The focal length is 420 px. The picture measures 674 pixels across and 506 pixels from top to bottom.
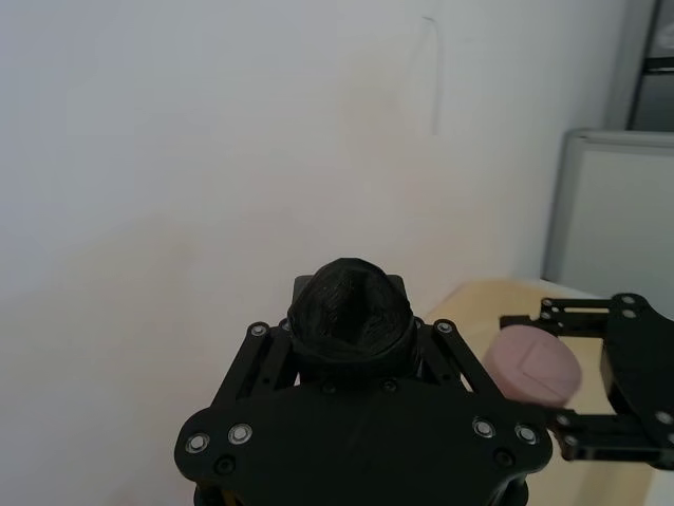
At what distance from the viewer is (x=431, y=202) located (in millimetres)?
444

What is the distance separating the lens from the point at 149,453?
287 millimetres

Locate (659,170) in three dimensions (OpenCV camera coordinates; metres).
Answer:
(0.532, -0.136, 0.675)

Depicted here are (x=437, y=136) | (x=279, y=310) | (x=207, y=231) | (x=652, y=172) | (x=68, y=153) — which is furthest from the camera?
(x=652, y=172)

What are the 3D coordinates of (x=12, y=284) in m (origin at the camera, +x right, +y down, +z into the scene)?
(-0.156, 0.015, 0.198)

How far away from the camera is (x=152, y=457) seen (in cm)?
29.0

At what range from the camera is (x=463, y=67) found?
42.3 centimetres

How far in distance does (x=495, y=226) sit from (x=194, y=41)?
1.607 ft

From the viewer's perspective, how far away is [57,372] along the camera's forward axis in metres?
0.232

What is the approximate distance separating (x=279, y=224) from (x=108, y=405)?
160 millimetres

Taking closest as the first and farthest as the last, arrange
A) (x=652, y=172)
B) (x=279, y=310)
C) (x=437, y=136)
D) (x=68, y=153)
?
(x=68, y=153), (x=279, y=310), (x=437, y=136), (x=652, y=172)

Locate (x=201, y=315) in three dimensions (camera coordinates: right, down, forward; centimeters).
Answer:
(-9.3, 4.3, 28.7)

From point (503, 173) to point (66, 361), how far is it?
53.5 centimetres

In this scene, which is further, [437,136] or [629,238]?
[629,238]

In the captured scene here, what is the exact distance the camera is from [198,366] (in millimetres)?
303

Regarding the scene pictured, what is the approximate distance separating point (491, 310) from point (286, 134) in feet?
1.423

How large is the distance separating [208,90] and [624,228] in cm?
76.9

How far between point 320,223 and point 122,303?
5.95 inches

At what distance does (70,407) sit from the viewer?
0.244 meters

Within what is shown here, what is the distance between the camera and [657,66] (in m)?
0.903

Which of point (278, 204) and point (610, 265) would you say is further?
point (610, 265)

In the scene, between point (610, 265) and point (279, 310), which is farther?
point (610, 265)

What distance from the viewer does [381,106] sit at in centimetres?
34.3
